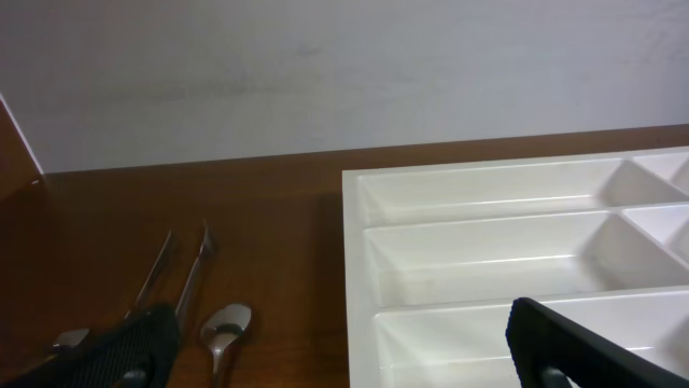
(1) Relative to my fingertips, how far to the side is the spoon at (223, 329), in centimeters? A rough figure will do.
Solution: 11 centimeters to the left
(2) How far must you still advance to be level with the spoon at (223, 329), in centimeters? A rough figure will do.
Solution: 15 centimeters
